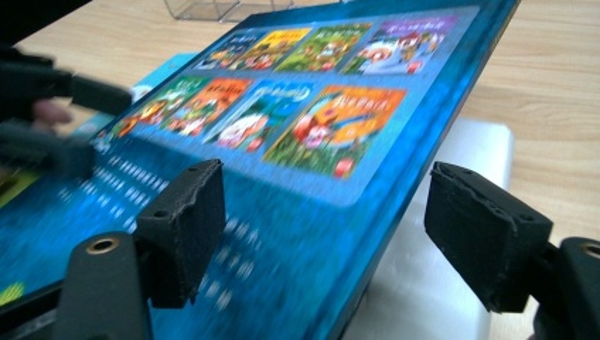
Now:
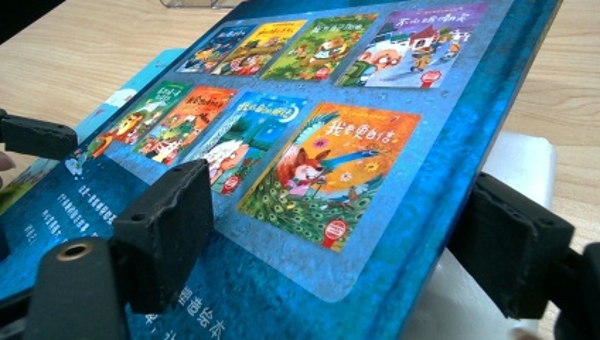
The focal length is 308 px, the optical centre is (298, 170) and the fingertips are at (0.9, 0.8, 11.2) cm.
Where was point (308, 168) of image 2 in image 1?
[320, 129]
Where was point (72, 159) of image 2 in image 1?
[98, 139]
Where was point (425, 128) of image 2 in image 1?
[410, 98]
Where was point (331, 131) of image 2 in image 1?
[338, 103]
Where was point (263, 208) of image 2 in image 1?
[284, 157]
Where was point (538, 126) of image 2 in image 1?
[502, 121]
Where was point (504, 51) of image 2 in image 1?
[468, 47]
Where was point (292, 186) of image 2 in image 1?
[307, 141]
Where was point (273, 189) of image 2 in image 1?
[292, 144]
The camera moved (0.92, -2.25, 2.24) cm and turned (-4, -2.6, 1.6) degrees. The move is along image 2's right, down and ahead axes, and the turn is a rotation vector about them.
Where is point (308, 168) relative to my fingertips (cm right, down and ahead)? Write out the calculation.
Match in image 1: (320, 129)
Lens distortion: small
With the camera's turn undone = (320, 129) rotated by (4, 2.6, -1.6) degrees = (333, 106)
Parallax in y = 106 - 168 = -62 px
Pixels from centre = 106 - 170 = -64 px
Depth = (focal length * move down - pixels from centre * move ahead) / parallax = (308 * (-2.25) - (-64) * 2.24) / (-62) = (-693 - (-143.36)) / (-62) = -549.64 / (-62) = 8.9 cm
Right of the camera = (x - centre x) * depth / focal length = (308 - 298) * 8.9 / 308 = 0.3 cm
Down from the camera = (y - centre y) * depth / focal length = (168 - 170) * 8.9 / 308 = -0.1 cm
Offset = (right, down, depth) - fingertips = (0.3, -0.1, 8.9) - (0.9, 0.8, 11.2) = (-0.6, -0.9, -2.3) cm
Between the fingers? maybe
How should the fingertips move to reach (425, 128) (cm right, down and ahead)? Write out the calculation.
Match in image 1: (410, 98)
Lens distortion: small
With the camera's turn undone = (410, 98) rotated by (4, 2.6, -1.6) degrees = (426, 70)
Parallax in y = 70 - 128 = -58 px
Pixels from centre = 70 - 170 = -100 px
Depth = (focal length * move down - pixels from centre * move ahead) / parallax = (308 * (-2.25) - (-100) * 2.24) / (-58) = (-693 - (-224)) / (-58) = -469 / (-58) = 8.1 cm
Right of the camera = (x - centre x) * depth / focal length = (425 - 298) * 8.1 / 308 = 3.3 cm
Down from the camera = (y - centre y) * depth / focal length = (128 - 170) * 8.1 / 308 = -1.1 cm
Offset = (right, down, depth) - fingertips = (3.3, -1.1, 8.1) - (0.9, 0.8, 11.2) = (2.4, -1.9, -3.1) cm
Between the fingers? no
